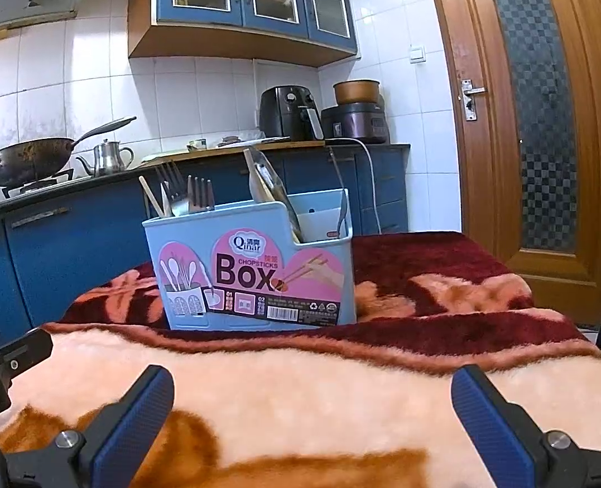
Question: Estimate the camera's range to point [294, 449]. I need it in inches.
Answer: 5.9 inches.

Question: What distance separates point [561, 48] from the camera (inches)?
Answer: 34.9 inches.

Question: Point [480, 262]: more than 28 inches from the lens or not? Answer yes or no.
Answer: No.

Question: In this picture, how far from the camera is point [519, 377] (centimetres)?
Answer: 16.9 centimetres.

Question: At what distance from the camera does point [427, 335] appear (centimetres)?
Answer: 24.1 centimetres.

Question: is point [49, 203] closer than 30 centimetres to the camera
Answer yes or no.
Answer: No.

